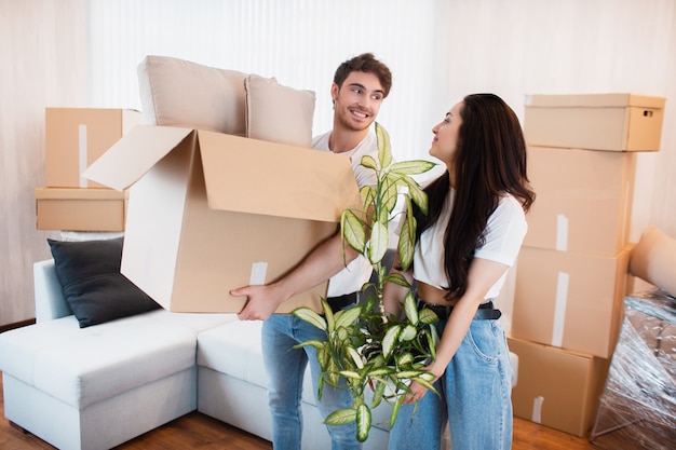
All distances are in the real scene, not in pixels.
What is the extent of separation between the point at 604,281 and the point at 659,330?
290 mm

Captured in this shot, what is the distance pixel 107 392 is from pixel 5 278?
1.86m

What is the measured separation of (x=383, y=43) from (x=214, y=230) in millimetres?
2459

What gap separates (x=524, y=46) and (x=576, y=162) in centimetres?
81

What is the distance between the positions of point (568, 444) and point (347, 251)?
5.78 feet

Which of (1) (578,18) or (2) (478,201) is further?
(1) (578,18)

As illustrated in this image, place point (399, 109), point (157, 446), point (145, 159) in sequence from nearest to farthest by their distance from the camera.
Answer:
point (145, 159) < point (157, 446) < point (399, 109)

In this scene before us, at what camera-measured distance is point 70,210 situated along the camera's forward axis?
3.39 meters

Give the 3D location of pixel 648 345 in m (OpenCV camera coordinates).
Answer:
(1.27, 0.50, 2.48)

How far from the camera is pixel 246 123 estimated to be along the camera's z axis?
1.42 meters

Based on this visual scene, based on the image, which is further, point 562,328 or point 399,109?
point 399,109

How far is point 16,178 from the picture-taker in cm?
366

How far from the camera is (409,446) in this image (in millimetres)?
1428

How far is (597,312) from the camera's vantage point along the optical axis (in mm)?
2592

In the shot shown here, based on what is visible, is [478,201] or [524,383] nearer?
[478,201]

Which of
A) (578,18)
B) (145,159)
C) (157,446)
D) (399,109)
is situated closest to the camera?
(145,159)

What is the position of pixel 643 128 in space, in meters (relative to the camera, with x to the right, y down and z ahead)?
(1.26, -0.40, 2.50)

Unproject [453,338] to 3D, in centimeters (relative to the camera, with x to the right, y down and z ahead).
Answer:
(25, 25, 133)

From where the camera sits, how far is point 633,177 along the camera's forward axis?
2686mm

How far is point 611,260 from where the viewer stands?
2531mm

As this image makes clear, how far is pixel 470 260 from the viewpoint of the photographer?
1338 millimetres

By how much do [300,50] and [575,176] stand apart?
195 centimetres

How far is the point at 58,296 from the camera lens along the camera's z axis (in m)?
2.65
